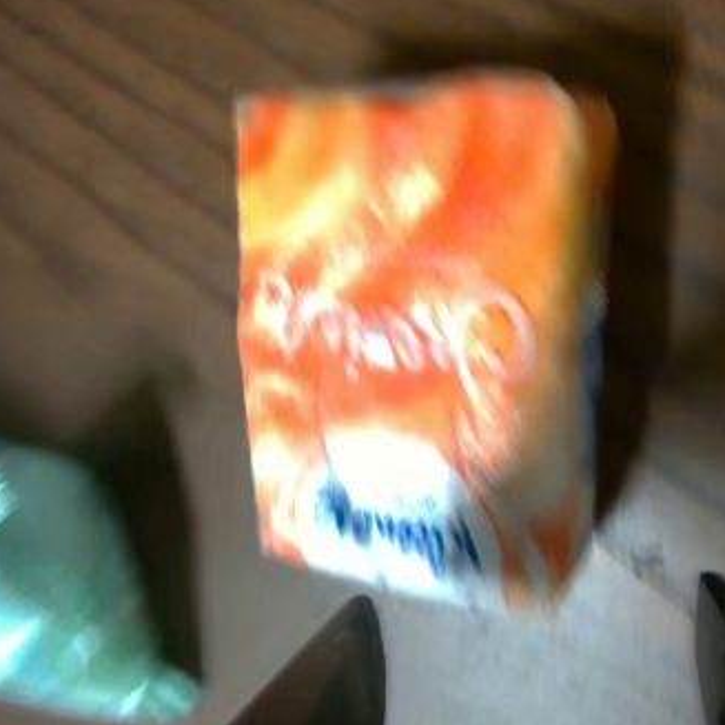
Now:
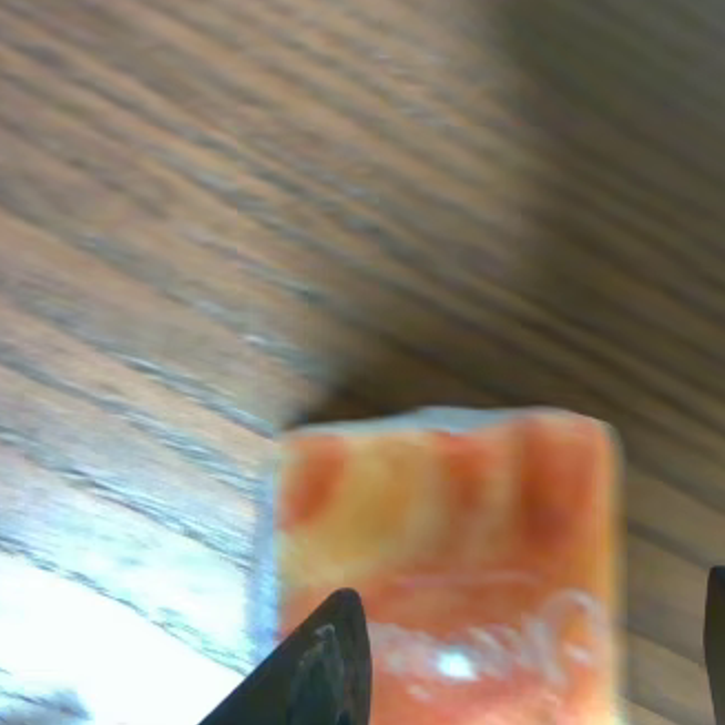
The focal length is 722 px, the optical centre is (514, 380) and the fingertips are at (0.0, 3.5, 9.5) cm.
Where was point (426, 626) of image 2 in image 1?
[354, 305]
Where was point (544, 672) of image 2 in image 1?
[456, 374]
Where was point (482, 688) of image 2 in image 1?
[400, 380]
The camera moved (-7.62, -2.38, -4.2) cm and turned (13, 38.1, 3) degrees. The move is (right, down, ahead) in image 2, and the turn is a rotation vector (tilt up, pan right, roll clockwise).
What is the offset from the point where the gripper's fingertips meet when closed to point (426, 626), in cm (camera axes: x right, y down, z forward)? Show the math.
Same point in image 1: (354, 305)
Lens distortion: small
Without the rotation = (354, 305) rotated by (-13, -38.1, -3) degrees = (-371, 513)
Disparity in x = -371 − 426 = -797 px
Pixels from centre = -371 − 514 = -885 px
Depth = (focal length × move right − pixels from centre × move ahead) ÷ disparity = (722 × (-7.62) − (-885) × (-4.2)) ÷ (-797) = (-5501.64 − 3717) ÷ (-797) = -9218.64 ÷ (-797) = 11.6 cm
Right of the camera = (x − centre x) × depth ÷ focal length = (426 − 514) × 11.6 ÷ 722 = -1.4 cm
Down from the camera = (y − centre y) × depth ÷ focal length = (626 − 380) × 11.6 ÷ 722 = 4.0 cm
From the fingertips = (right, down, depth) − fingertips = (-1.4, 4.0, 11.6) − (0.0, 3.5, 9.5) = (-1.4, 0.5, 2.1) cm
If I closed now, would that point be between the fingertips? no
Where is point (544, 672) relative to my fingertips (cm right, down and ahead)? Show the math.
Same point in image 1: (456, 374)
Lens distortion: small
Without the rotation = (456, 374) rotated by (-13, -38.1, -3) degrees = (-162, 597)
Disparity in x = -162 − 544 = -706 px
Pixels from centre = -162 − 514 = -676 px
Depth = (focal length × move right − pixels from centre × move ahead) ÷ disparity = (722 × (-7.62) − (-676) × (-4.2)) ÷ (-706) = (-5501.64 − 2839.2) ÷ (-706) = -8340.84 ÷ (-706) = 11.8 cm
Right of the camera = (x − centre x) × depth ÷ focal length = (544 − 514) × 11.8 ÷ 722 = 0.5 cm
Down from the camera = (y − centre y) × depth ÷ focal length = (672 − 380) × 11.8 ÷ 722 = 4.8 cm
From the fingertips = (right, down, depth) − fingertips = (0.5, 4.8, 11.8) − (0.0, 3.5, 9.5) = (0.5, 1.3, 2.3) cm
If I closed now, would that point be between the fingertips? no
